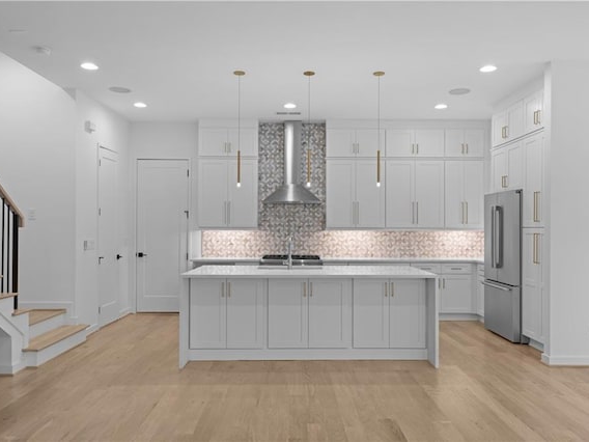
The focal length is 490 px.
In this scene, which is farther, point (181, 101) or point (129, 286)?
point (129, 286)

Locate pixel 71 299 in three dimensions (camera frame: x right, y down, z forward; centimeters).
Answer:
(-260, 91, 572)

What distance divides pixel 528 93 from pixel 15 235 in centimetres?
558

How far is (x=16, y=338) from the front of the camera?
4.56 meters

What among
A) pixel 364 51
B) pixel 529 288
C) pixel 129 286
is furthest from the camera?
pixel 129 286

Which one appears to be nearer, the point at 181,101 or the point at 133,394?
the point at 133,394

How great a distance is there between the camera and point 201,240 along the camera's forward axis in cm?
778

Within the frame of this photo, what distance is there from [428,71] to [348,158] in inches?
98.2

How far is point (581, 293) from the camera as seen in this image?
472cm

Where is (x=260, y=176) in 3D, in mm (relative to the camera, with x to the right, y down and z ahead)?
(-528, -692, 7677)

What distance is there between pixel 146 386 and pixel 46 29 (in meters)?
3.06

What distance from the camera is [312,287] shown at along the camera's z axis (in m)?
4.90

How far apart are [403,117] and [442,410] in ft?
15.6

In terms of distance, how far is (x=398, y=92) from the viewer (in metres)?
5.89

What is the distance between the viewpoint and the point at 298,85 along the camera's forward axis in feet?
18.4

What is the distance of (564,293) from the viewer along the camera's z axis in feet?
15.5

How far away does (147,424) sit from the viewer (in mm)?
3318

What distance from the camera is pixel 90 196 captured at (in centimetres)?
618

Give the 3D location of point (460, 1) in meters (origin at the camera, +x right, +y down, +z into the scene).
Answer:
(1.19, -1.57, 3.47)

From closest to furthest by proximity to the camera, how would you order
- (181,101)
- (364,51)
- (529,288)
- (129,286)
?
(364,51)
(529,288)
(181,101)
(129,286)

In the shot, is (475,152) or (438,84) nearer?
(438,84)

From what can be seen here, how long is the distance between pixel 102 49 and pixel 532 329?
5.22 meters

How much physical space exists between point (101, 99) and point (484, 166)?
18.1 ft
